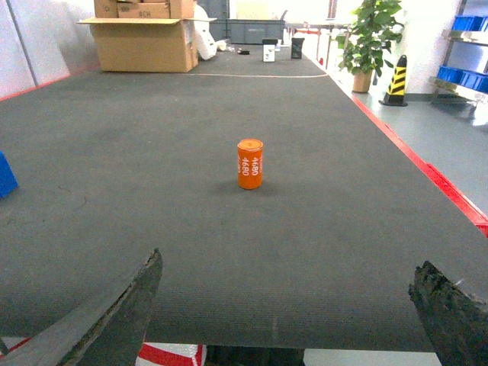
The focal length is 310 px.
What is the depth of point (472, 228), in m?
0.46
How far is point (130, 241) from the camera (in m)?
0.43
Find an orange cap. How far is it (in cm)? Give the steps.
Position in the image: (250, 163)
Endpoints: (250, 139), (250, 189)
Size in the image = 189 − 139 = 50 px
Physical size ≈ 9.0 cm
Distance from the camera = focal length × physical size ÷ size in the image = 310 × 9.0 ÷ 50 = 55.8 cm
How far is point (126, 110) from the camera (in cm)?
100.0
